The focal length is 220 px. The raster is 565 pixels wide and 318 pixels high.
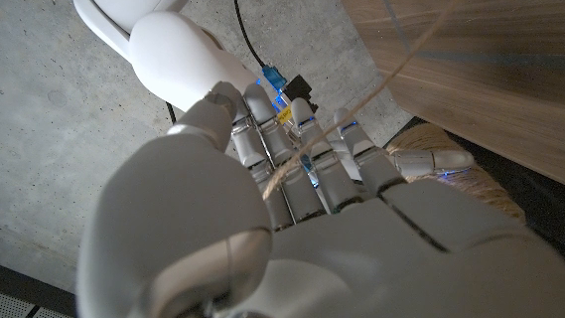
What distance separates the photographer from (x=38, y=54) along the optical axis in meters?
0.634

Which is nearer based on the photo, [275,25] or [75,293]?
[275,25]

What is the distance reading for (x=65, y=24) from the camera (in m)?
0.616

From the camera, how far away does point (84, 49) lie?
644mm

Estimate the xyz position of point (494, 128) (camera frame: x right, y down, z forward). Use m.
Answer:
(0.445, -0.058, 0.459)

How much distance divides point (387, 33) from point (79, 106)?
924 mm

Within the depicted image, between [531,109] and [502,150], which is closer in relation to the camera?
[531,109]

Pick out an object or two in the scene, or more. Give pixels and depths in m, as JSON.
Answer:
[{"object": "cylinder", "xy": [459, 179], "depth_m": 0.179}]

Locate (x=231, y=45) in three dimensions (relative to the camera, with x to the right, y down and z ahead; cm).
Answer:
(-15.5, -32.0, 68.7)

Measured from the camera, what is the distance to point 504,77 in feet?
1.176

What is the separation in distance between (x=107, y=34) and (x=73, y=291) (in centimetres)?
129.6

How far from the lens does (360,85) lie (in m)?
0.790

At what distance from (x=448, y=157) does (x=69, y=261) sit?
4.377ft

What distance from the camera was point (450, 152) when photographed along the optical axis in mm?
178

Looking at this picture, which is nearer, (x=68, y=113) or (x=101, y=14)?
(x=101, y=14)

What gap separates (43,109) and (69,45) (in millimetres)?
213

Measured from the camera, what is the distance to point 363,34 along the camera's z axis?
0.690 meters

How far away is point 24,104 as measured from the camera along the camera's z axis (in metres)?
0.680
